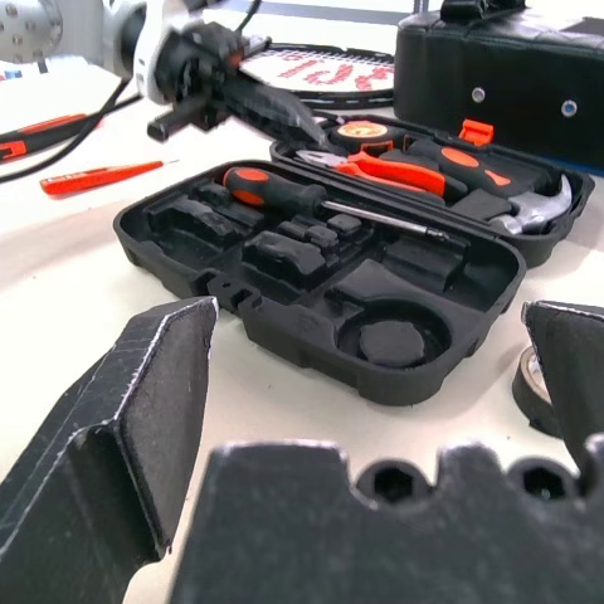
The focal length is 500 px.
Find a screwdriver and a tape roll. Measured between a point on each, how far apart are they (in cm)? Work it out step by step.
Screwdriver: pixel (257, 188), depth ≈ 36.6 cm
Tape roll: pixel (530, 393), depth ≈ 23.1 cm
Offset in the image plane ≈ 19.5 cm
Depth offset = 36.6 − 23.1 = 13.5 cm
Straight-line distance = √(offset in the image plane² + depth offset²) = √(19.5² + 13.5²) = 23.7 cm
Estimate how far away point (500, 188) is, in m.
0.370
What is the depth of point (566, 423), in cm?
8.6
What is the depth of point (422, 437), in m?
0.224
